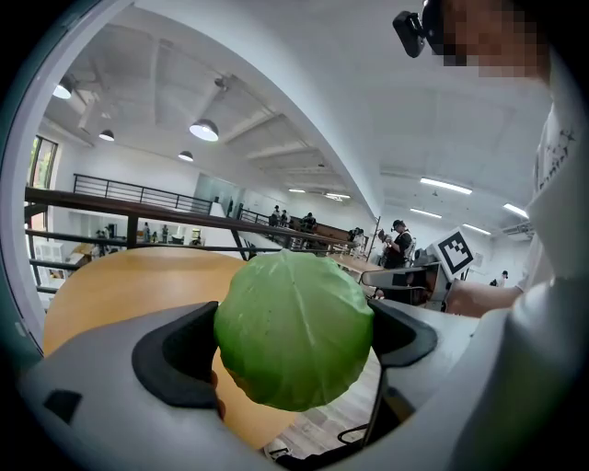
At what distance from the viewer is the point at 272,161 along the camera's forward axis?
6.166 meters

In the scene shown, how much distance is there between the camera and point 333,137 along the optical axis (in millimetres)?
1696

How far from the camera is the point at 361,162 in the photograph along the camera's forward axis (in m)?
2.771

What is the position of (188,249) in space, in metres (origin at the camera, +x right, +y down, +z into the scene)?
(-0.745, 0.113, 0.820)

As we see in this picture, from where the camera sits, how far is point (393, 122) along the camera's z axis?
2115 mm

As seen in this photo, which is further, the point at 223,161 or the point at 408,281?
the point at 223,161

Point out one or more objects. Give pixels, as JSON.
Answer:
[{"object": "cabbage", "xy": [294, 329]}]

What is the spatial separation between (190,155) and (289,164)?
4.069 m

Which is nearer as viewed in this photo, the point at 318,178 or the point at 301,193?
the point at 318,178

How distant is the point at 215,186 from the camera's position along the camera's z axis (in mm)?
6180

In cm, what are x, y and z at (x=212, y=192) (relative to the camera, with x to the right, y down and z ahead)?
(-412.1, -201.9, 611.0)

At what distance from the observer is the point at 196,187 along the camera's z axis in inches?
213.98

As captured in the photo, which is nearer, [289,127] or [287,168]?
[289,127]

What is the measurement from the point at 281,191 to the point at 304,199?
4.766ft

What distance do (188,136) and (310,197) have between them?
21.506ft

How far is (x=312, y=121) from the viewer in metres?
1.307

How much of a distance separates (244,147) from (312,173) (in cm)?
333.3

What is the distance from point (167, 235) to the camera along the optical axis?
15.438 feet
